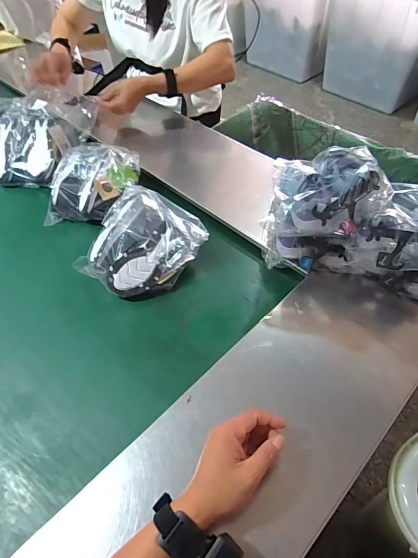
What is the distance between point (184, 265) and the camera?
67.2 cm

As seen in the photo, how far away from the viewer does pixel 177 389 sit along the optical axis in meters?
0.55

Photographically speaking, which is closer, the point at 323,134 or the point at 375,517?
the point at 375,517

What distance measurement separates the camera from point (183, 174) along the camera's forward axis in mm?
1300

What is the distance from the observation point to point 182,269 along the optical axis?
66.5 centimetres

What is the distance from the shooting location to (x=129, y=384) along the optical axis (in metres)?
0.56

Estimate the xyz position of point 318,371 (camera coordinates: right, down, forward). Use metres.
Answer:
(0.167, 0.142, 0.516)

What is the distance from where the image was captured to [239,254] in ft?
2.37

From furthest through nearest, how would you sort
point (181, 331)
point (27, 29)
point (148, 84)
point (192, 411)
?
point (27, 29) → point (148, 84) → point (181, 331) → point (192, 411)

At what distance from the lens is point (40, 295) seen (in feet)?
2.23

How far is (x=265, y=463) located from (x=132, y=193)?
1.835 ft

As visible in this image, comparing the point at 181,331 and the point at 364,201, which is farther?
the point at 181,331

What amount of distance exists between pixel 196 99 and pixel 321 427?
3.512 feet

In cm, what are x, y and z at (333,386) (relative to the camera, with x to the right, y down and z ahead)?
(18.5, 16.0, 49.9)

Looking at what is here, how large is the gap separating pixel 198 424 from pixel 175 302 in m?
0.24

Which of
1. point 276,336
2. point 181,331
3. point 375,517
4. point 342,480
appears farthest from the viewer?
point 375,517

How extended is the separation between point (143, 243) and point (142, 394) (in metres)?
0.27

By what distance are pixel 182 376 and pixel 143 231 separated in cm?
26.8

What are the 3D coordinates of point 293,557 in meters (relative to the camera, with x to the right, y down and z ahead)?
(0.096, 0.318, 0.376)

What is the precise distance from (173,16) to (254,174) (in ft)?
1.56

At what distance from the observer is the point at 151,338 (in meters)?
0.61

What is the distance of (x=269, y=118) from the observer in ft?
4.16

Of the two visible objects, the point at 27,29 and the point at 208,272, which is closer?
the point at 208,272
